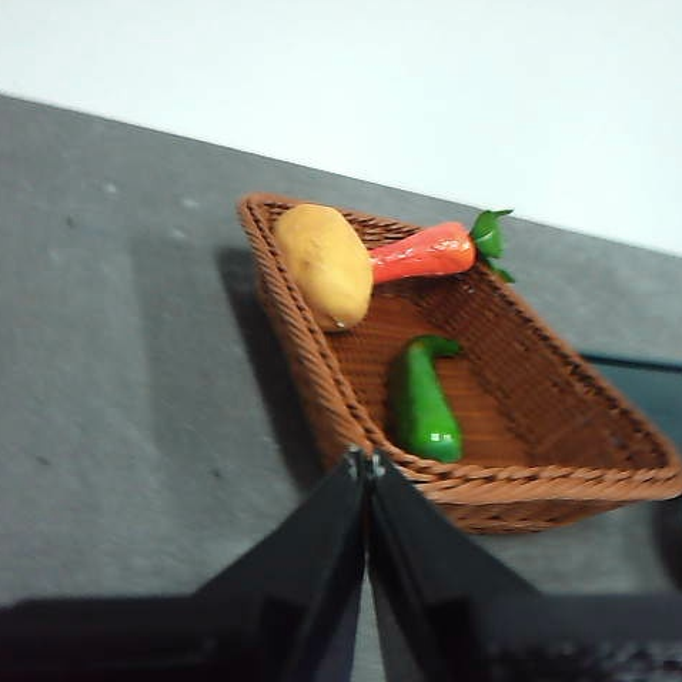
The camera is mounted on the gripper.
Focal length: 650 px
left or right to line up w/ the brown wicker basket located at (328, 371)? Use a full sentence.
To reach the brown wicker basket, the hand has to go left.
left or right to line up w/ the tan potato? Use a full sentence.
To reach the tan potato, the hand has to go left.
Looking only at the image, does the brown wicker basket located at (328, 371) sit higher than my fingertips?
Yes.
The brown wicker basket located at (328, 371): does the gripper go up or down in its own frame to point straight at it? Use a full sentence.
For pointing at the brown wicker basket located at (328, 371), the required vertical shift in the gripper frame is down.
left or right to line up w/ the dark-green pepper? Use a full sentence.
To reach the dark-green pepper, the hand has to go right.
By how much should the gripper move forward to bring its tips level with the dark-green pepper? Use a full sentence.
Looking down the gripper's axis, the fingertips are behind the dark-green pepper by 19.3 cm.
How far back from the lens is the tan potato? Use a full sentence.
The tan potato lies at roughly 39.1 cm from the camera.
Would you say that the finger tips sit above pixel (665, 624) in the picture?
Yes.
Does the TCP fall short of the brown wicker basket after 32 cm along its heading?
no
